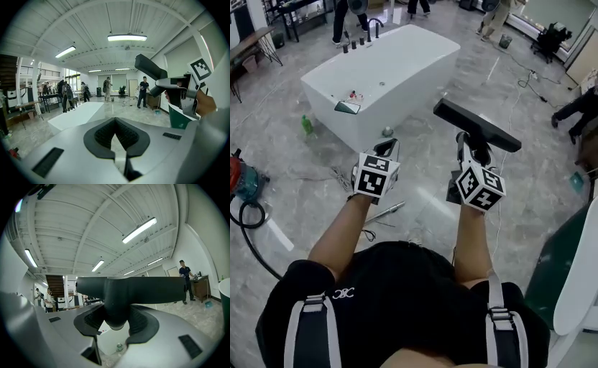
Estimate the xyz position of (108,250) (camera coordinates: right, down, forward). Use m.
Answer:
(-0.343, -1.100, 2.139)

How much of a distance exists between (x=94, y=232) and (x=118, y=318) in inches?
77.15

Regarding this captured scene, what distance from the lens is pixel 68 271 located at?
2750mm

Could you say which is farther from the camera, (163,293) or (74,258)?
(74,258)

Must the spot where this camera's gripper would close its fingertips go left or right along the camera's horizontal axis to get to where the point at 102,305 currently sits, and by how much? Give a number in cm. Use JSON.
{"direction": "left", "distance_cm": 2.0}

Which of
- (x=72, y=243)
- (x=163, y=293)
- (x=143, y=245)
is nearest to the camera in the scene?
(x=163, y=293)

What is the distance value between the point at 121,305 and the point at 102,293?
4.6 centimetres

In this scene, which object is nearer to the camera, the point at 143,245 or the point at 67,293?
the point at 143,245

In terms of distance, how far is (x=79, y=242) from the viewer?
1.409 m

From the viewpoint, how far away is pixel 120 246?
2.063 m

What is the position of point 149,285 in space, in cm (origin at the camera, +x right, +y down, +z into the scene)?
(6.4, 1.7, 9.4)

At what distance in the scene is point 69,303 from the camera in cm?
258.7

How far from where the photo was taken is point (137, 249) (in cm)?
207.0

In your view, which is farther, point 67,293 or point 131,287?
point 67,293

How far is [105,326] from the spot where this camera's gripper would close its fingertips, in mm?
1060

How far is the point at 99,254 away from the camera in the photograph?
221.7cm

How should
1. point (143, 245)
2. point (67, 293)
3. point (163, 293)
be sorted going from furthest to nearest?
point (67, 293), point (143, 245), point (163, 293)

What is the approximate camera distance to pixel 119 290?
0.304 ft

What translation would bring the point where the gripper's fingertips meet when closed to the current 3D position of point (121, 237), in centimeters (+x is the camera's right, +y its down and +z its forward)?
(17.3, -141.4, 154.1)

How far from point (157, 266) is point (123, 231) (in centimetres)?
418.1

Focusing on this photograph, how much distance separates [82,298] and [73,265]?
80.03 inches

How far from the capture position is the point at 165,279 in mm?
87

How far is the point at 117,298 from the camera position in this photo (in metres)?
0.091

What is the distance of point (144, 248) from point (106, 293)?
2.971 metres

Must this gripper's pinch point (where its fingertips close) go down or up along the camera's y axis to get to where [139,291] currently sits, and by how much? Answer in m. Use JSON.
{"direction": "up", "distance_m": 0.025}

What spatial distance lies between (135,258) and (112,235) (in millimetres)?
2022

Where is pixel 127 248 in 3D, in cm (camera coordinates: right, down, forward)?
(50.0, -124.3, 223.3)
